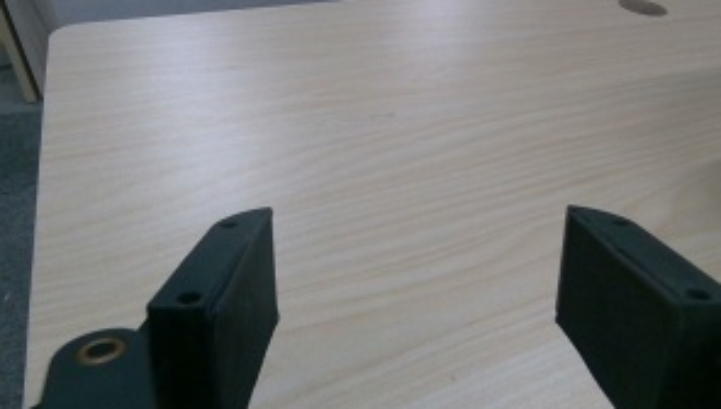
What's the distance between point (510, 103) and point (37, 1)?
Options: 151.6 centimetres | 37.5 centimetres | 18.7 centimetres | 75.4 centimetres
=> 151.6 centimetres
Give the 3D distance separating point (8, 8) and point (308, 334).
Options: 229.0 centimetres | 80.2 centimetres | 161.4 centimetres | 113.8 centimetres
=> 161.4 centimetres
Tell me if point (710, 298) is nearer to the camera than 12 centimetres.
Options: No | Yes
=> Yes
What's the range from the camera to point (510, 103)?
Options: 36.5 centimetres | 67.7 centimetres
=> 36.5 centimetres
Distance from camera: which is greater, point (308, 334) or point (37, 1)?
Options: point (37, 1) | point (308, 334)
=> point (37, 1)
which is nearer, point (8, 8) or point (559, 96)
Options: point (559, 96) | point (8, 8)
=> point (559, 96)
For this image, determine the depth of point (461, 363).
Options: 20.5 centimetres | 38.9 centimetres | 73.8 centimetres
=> 20.5 centimetres
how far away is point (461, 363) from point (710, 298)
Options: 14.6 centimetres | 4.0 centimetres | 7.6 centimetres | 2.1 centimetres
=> 14.6 centimetres
